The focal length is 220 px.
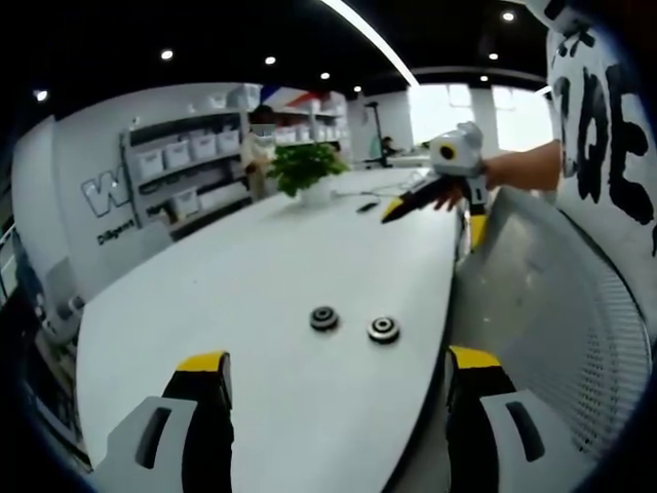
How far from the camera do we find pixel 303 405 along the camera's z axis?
200 millimetres

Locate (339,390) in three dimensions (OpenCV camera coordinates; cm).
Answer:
(0.6, 15.8, 21.4)

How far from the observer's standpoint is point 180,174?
2037 millimetres

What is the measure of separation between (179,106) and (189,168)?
3.244ft

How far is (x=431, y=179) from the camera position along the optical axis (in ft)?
1.012

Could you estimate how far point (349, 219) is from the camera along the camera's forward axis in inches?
28.92

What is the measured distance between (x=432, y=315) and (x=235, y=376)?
0.294 metres

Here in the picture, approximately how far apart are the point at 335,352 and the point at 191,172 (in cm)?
287.5

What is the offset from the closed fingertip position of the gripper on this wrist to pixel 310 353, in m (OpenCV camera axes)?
(-0.035, 0.078, 0.154)

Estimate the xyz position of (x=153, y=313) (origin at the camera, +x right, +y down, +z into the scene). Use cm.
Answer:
(-44.7, 15.2, 38.8)

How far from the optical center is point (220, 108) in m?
1.859

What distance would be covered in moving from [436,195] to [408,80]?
16.368 feet

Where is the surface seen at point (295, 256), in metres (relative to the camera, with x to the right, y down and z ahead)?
(-0.098, 0.010, 0.546)

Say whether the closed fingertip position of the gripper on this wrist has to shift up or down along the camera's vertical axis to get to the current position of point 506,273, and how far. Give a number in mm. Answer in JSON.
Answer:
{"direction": "up", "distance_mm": 30}

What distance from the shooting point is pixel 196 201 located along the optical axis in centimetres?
204.0

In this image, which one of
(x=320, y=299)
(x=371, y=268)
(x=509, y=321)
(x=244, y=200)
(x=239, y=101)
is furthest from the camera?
(x=244, y=200)

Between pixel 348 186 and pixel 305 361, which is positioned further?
pixel 348 186

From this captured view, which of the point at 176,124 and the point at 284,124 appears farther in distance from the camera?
the point at 284,124

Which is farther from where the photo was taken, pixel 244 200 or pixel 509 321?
pixel 244 200

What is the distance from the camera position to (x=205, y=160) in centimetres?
185.1

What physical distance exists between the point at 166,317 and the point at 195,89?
331.1 cm

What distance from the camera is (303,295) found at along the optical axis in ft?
1.286

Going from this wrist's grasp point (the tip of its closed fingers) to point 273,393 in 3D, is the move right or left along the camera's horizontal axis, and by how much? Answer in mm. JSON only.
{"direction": "left", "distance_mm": 76}

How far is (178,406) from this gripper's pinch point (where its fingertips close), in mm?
90

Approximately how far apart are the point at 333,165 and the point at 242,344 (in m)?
0.778

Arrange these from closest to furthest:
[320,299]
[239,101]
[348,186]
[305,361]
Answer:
[305,361]
[320,299]
[348,186]
[239,101]

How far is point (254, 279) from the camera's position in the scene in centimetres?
47.0
